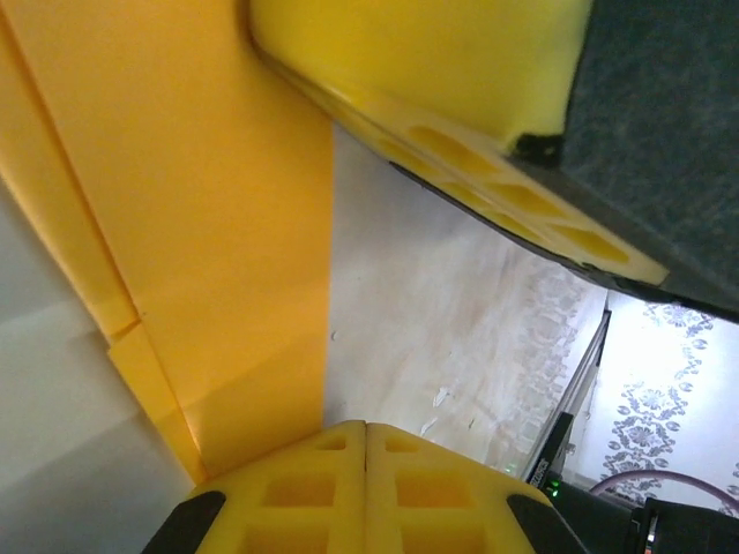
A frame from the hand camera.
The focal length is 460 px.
The depth of point x=617, y=380 is 58.9 cm.
The depth of point x=276, y=510 is 6.0 cm.
The camera sees point x=470, y=238 at a depth of 13.3 cm.
The distance between the camera and point x=121, y=129 comes out to 4.7 cm.
Measured from the camera, the farther of point x=321, y=483 and point x=694, y=407 is point x=694, y=407.
distance from point x=470, y=238 to point x=617, y=380 is roughly 56.4 cm
Seen from the camera, point x=165, y=507 lies at a depth of 6.4 cm.
Point x=165, y=507 and point x=321, y=483 sit about 2.3 cm from each other.
